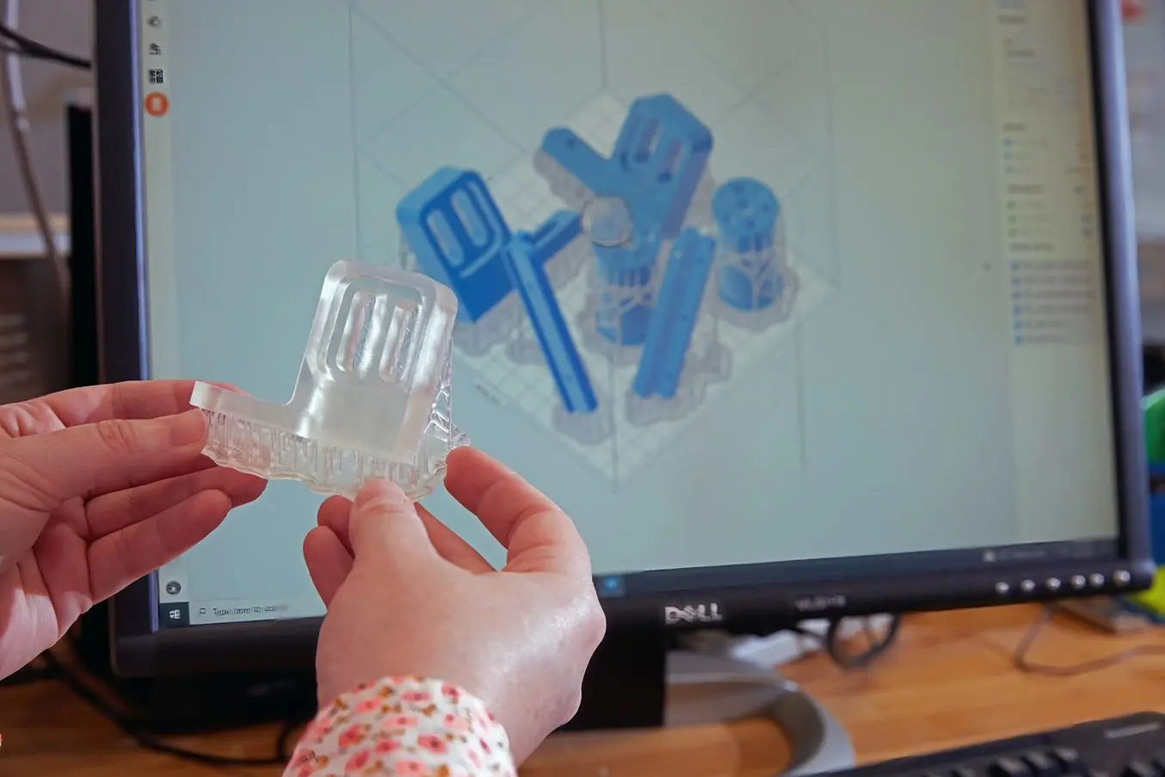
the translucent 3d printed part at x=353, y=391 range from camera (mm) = 370
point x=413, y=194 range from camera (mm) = 444
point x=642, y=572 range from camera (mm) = 457
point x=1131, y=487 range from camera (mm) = 502
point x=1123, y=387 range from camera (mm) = 503
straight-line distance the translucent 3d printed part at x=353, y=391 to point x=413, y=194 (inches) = 3.9
